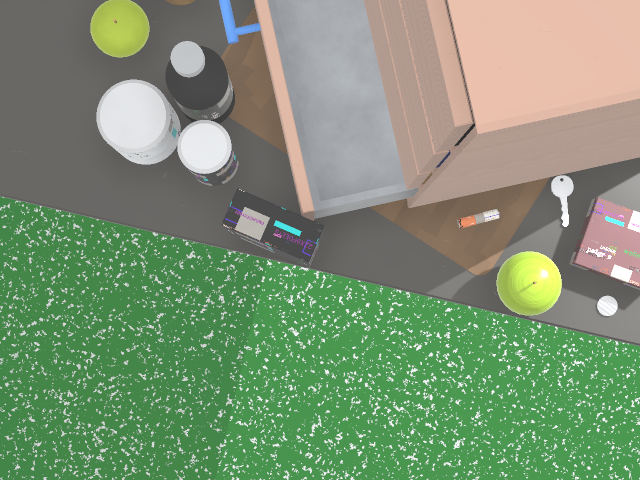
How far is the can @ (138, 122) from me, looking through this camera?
approximately 1.31 m
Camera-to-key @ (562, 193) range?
approximately 1.42 m
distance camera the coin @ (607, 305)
approximately 1.41 m
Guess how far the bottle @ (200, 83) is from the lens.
approximately 1.25 m
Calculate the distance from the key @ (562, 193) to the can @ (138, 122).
approximately 0.46 m
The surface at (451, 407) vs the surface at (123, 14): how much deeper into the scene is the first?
approximately 0.96 m
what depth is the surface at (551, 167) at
approximately 1.28 m
